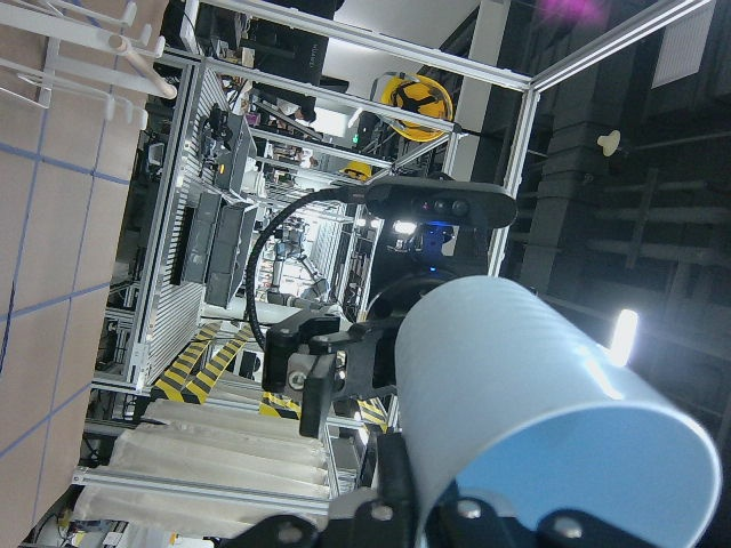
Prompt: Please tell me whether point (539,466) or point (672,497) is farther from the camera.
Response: point (539,466)

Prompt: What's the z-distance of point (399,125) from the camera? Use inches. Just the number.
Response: 79

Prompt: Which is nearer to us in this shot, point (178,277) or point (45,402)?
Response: point (45,402)

